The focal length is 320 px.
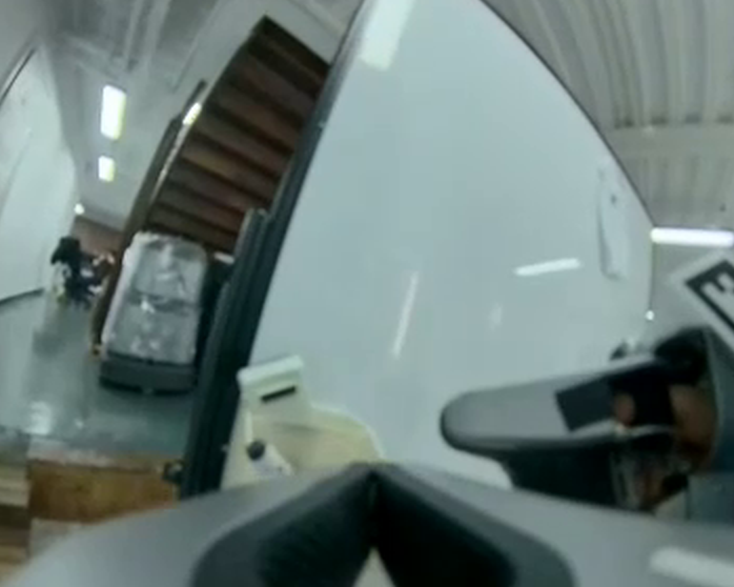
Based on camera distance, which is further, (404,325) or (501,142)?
(501,142)

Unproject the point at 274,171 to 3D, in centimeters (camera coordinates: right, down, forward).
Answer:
(-84.7, -112.6, 275.2)

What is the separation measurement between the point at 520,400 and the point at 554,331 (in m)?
0.51

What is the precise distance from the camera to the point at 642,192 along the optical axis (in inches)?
96.07

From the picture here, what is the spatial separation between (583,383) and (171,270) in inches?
99.31

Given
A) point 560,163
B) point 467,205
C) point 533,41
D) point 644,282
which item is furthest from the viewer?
point 533,41

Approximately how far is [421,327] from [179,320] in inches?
89.59

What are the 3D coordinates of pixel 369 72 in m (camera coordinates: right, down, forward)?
(0.002, -0.280, 0.356)

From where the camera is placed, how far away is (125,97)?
2417 millimetres

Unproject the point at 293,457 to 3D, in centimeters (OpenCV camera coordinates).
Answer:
(-6.5, 14.3, 25.3)

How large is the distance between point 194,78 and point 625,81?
325.3 cm

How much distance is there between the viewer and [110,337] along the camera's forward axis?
185.5 cm

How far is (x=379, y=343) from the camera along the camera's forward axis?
359 millimetres

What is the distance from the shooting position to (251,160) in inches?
102.26

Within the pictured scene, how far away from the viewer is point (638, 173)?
7.343 ft

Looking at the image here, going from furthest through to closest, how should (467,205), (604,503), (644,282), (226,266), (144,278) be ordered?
(144,278)
(644,282)
(467,205)
(226,266)
(604,503)

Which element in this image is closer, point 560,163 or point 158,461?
point 560,163

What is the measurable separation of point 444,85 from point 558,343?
508 millimetres

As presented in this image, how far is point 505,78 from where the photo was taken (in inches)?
19.65

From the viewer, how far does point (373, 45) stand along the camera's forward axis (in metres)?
0.36

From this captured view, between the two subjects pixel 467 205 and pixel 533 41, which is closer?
pixel 467 205

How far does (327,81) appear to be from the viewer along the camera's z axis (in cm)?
33.1

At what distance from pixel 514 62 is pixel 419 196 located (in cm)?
42.7
